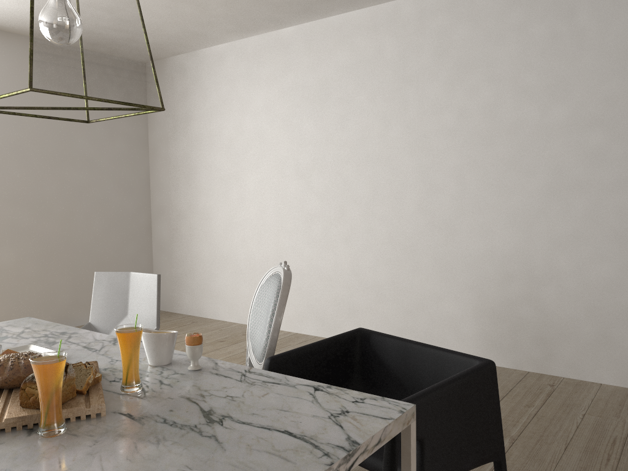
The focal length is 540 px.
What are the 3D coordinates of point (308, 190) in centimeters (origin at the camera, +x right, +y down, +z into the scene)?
(-4, -34, 415)

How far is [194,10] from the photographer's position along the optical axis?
12.3 ft

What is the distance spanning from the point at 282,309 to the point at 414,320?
2047 millimetres

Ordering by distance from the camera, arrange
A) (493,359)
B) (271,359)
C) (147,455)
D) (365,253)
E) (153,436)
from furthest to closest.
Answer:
(365,253) > (493,359) > (271,359) > (153,436) > (147,455)

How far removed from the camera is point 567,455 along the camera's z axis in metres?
2.22

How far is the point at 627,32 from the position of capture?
2.87 m

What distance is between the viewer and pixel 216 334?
14.1 ft

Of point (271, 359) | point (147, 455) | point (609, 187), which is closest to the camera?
point (147, 455)

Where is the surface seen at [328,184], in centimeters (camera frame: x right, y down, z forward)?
(11, -38, 404)

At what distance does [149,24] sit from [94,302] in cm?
244

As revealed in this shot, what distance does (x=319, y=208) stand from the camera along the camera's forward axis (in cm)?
410

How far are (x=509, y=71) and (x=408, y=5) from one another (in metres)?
0.84

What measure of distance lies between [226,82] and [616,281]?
3.27 metres

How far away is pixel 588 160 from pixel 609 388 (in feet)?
4.12

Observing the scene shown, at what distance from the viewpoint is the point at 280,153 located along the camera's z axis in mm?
4291

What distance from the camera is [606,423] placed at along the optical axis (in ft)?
8.26

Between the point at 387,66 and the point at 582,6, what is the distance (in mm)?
1208

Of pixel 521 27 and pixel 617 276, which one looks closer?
pixel 617 276

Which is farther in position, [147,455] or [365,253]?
[365,253]

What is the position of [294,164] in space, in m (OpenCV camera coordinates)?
(-0.15, -0.55, 4.22)

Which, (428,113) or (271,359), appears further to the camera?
(428,113)

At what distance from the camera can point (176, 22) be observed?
4.02m

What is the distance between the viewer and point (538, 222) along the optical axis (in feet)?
10.5
